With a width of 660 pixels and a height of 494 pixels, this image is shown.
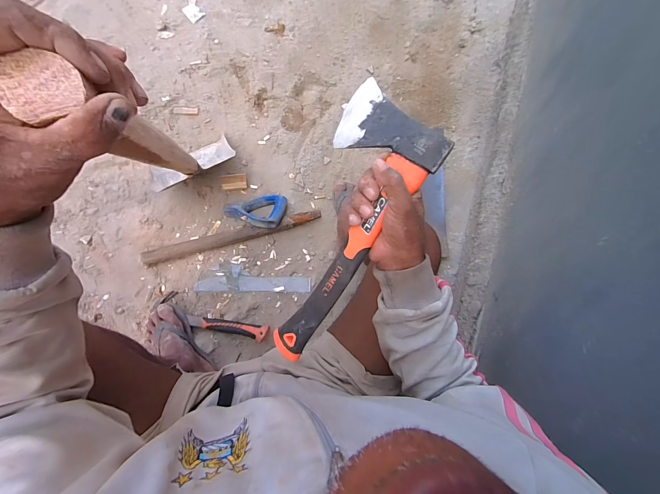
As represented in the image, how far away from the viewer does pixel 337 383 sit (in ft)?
1.66

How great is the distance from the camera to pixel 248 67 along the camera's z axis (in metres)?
1.13

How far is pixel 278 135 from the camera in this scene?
1.04 m

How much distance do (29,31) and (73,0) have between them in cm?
160.1

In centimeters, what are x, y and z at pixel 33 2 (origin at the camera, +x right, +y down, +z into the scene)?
(-115.5, -95.5, 121.4)

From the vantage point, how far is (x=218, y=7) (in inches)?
48.87

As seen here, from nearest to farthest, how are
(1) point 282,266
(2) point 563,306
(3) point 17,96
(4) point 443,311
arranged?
(3) point 17,96 < (4) point 443,311 < (2) point 563,306 < (1) point 282,266

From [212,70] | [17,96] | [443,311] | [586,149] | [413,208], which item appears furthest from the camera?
[212,70]

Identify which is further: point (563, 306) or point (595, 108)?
point (595, 108)

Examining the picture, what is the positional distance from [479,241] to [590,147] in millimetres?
309

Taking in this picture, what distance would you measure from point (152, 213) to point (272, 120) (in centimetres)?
49.1

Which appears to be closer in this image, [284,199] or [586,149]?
[586,149]

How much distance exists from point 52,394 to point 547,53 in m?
1.10

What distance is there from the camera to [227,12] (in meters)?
1.23

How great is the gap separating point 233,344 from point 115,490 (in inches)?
25.08

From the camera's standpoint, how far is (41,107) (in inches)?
6.41

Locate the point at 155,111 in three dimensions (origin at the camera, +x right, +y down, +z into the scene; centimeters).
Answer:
(-58.9, -45.7, 105.2)

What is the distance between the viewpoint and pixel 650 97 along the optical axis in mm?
421

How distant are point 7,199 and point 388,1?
152.2 centimetres

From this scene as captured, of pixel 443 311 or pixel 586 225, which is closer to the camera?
pixel 443 311

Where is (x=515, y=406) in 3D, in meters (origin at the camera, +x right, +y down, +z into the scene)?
(0.218, 0.187, 0.365)

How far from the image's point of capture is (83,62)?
0.546ft

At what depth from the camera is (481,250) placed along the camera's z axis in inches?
30.13
